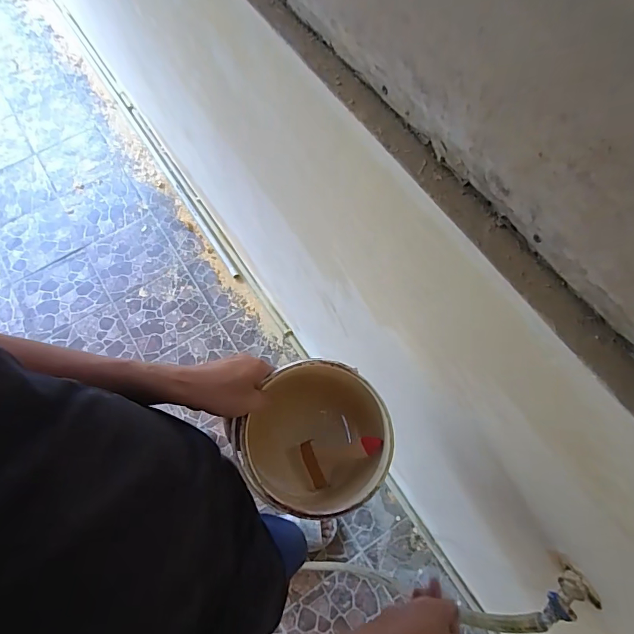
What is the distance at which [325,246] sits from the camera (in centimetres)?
70.3

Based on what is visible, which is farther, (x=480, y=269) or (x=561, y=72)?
(x=480, y=269)

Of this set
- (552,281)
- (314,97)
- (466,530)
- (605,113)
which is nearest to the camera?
(605,113)

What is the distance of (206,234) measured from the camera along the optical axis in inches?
67.81

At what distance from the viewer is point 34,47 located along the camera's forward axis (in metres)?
2.208

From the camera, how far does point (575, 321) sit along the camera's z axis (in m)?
0.351

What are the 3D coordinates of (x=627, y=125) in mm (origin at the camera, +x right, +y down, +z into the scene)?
(176, -109, 249)

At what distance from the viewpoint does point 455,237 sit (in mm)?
396

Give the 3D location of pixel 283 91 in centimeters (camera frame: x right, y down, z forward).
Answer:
(-4.2, -27.6, 53.0)

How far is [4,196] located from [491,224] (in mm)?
2096

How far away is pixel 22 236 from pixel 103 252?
35.7 cm

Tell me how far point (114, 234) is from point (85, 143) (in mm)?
545

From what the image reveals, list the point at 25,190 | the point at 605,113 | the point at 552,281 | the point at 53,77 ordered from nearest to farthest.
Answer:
the point at 605,113
the point at 552,281
the point at 25,190
the point at 53,77

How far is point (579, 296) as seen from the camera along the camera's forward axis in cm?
35.4

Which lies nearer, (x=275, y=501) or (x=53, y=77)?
(x=275, y=501)

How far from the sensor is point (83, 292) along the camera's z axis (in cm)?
164.1

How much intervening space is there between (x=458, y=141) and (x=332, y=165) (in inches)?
7.42

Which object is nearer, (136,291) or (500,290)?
(500,290)

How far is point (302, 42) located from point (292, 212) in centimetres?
30.2

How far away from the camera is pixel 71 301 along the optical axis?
1.628 metres

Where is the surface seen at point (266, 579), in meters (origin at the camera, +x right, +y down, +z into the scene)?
(-0.058, 0.298, 0.493)

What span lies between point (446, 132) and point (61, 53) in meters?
2.570

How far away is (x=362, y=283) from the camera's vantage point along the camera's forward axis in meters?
0.666
